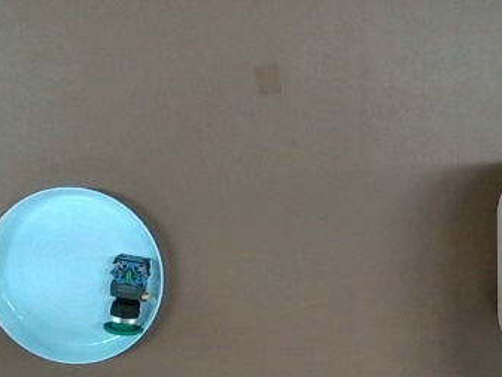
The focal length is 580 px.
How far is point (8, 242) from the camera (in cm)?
59.7
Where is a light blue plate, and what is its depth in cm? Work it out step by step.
Location: (52, 248)
Opposite edges: (72, 188), (72, 362)
Apparent size = 362 - 188 = 174 px
Actual size ≈ 18.3 cm
Depth = focal length * actual size / apparent size = 580 * 18.3 / 174 = 61.0 cm
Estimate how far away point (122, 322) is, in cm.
58.3
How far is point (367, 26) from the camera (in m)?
0.573
